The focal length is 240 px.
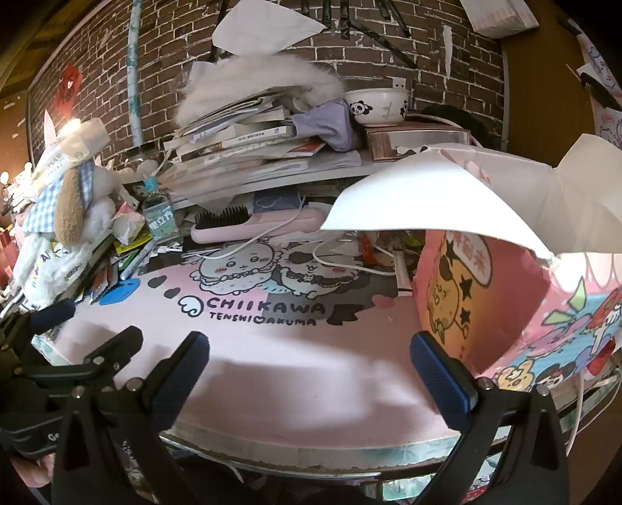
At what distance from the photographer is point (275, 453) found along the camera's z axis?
0.116 meters

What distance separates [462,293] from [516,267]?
0.054 metres

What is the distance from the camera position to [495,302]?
0.082 meters

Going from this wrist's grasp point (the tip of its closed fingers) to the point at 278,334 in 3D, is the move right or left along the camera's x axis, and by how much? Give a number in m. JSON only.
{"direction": "left", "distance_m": 0.029}

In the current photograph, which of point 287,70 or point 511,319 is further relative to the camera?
point 287,70

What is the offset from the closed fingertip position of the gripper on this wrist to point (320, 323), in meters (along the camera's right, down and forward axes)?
(0.007, 0.016, 0.077)

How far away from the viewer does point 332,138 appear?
13.98 inches

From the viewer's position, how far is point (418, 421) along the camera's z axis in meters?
0.124

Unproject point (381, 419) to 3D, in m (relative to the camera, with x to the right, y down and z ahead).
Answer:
(0.048, 0.105, 0.130)

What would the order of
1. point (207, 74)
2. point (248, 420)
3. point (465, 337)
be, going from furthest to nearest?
point (207, 74)
point (248, 420)
point (465, 337)

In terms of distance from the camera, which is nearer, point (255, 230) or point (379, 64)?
point (255, 230)

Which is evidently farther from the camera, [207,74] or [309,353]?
[207,74]

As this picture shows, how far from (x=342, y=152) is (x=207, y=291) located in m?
0.289

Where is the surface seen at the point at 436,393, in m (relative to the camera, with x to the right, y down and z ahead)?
(0.053, 0.055, 0.079)

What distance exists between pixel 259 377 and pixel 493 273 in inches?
6.56

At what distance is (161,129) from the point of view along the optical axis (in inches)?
22.88

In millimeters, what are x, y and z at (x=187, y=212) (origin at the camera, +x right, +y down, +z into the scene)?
(-234, -96, 403)

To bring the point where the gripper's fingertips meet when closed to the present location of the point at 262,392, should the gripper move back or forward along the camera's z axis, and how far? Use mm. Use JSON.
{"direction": "forward", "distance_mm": 25}

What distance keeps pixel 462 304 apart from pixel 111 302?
367mm

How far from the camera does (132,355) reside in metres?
0.115

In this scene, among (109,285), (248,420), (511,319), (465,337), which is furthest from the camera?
(109,285)

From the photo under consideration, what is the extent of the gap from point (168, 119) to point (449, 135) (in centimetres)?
77.9

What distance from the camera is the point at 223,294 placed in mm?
242

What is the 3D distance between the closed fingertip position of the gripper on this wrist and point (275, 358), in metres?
0.069

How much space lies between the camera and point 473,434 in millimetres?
43

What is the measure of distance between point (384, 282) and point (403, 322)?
0.183ft

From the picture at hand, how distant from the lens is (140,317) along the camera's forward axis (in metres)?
0.212
